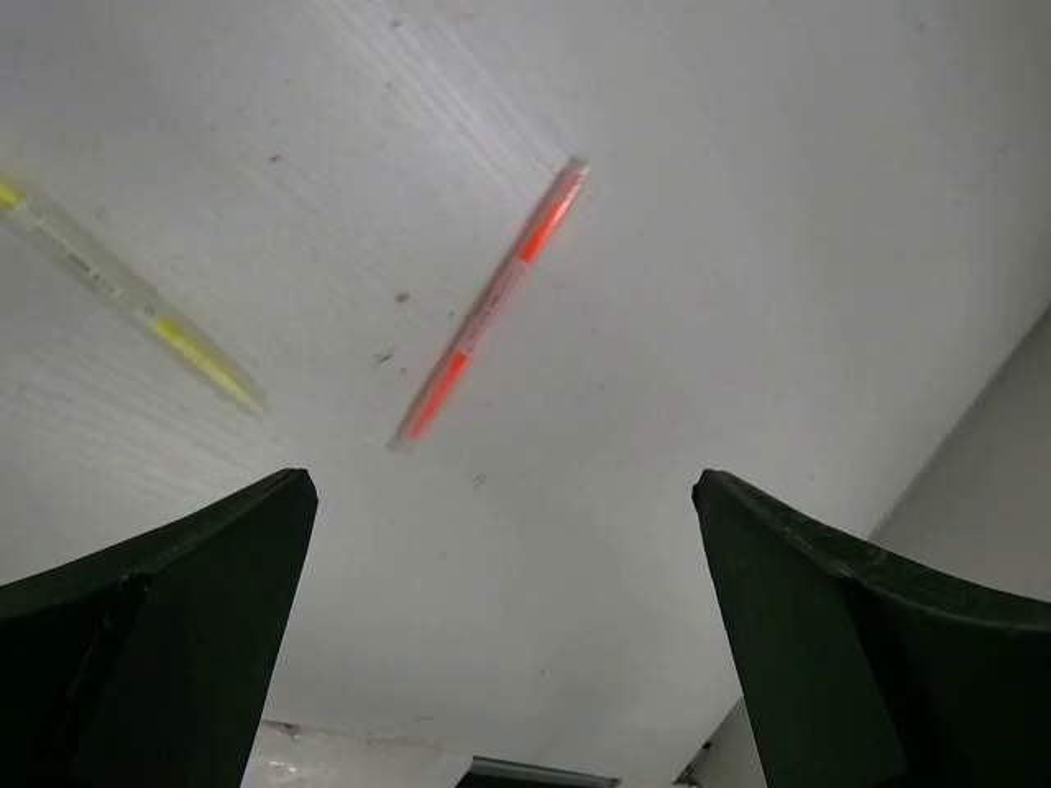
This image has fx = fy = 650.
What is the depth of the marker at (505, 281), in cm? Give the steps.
Actual size ≈ 15.3 cm
Endpoints: (398, 449), (582, 161)
Size in the image = √((582 − 398)² + (449 − 161)²) = 342 px
Distance from the camera = focal length × actual size / size in the image = 650 × 15.3 / 342 = 29.1 cm
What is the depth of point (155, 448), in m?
0.236
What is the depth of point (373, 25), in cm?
21.5
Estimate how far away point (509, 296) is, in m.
0.292
